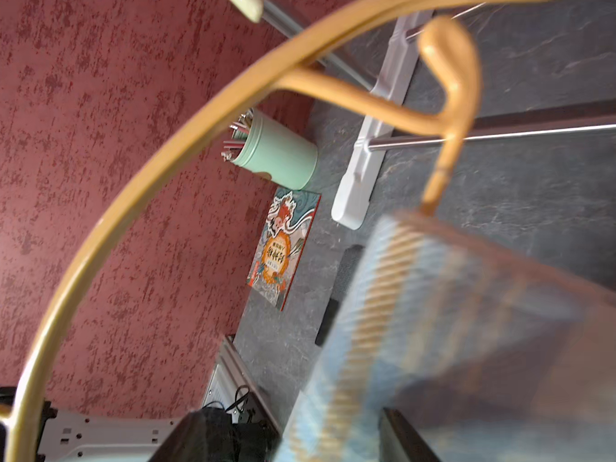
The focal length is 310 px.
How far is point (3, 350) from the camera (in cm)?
60.4
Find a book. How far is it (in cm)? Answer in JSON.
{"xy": [285, 228], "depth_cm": 67.2}
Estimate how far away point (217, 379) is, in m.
0.788
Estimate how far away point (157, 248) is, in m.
0.694
